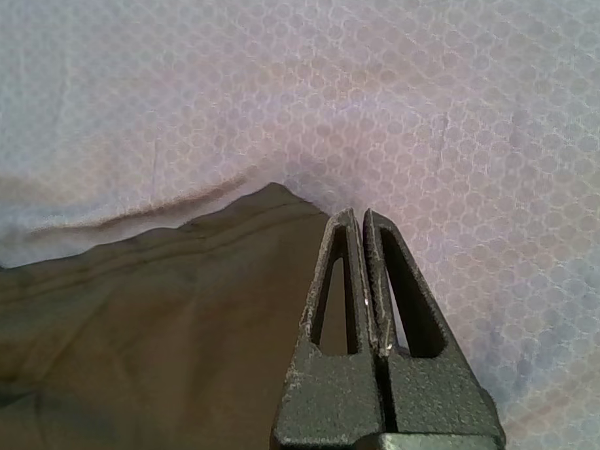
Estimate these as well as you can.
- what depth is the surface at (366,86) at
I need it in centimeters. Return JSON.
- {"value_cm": 20.2}
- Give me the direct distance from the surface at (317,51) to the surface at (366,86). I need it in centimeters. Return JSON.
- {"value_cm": 3.0}
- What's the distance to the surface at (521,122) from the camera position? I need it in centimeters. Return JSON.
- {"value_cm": 18.3}
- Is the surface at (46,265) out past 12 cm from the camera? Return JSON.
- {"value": true}
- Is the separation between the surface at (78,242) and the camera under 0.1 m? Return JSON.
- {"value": false}
